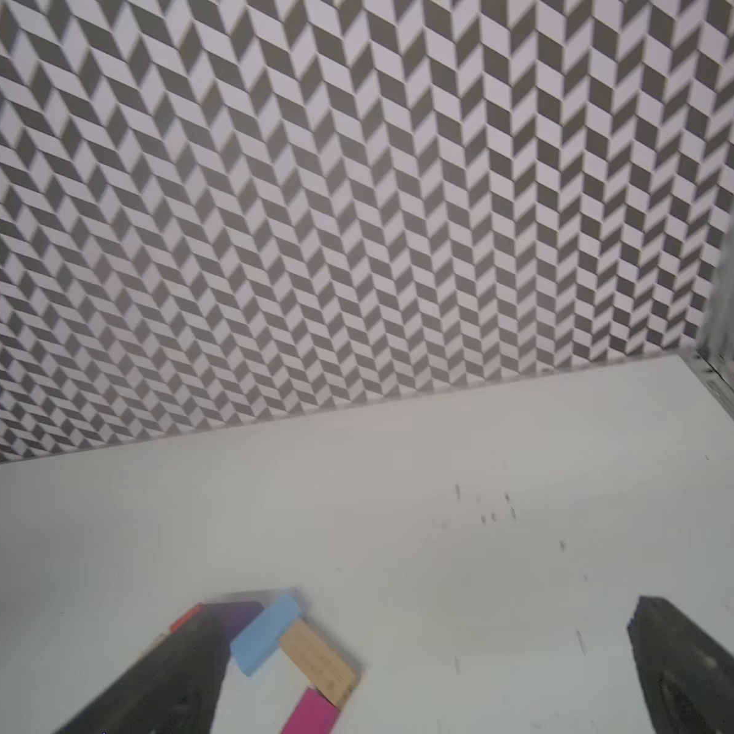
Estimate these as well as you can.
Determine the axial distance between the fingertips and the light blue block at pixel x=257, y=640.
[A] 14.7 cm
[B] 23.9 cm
A
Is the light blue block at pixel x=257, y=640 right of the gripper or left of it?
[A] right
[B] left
B
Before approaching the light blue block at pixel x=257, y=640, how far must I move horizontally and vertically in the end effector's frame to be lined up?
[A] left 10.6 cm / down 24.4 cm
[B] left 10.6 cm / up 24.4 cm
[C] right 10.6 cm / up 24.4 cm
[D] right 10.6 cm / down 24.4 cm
A
